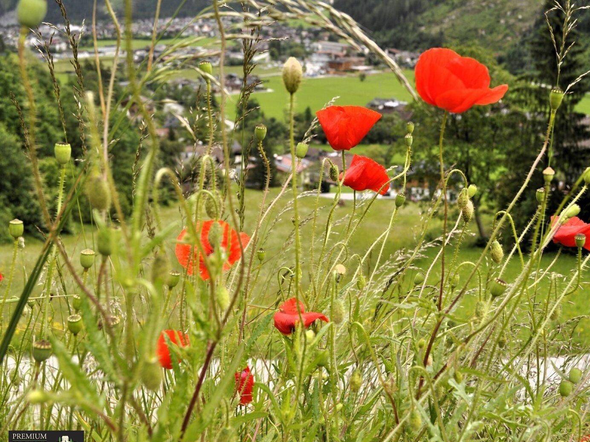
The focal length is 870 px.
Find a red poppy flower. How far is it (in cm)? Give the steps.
Location: (454, 81)
Edges: (415, 68), (502, 96)
Apparent span = √((502 − 415)² + (96 − 68)²) = 91 px
True span ≈ 7.0 cm
Depth = focal length × true span ÷ apparent span = 870 × 7.0 ÷ 91 = 66.9 cm
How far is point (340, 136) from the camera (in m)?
0.784
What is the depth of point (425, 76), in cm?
66.6
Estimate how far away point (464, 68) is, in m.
0.669
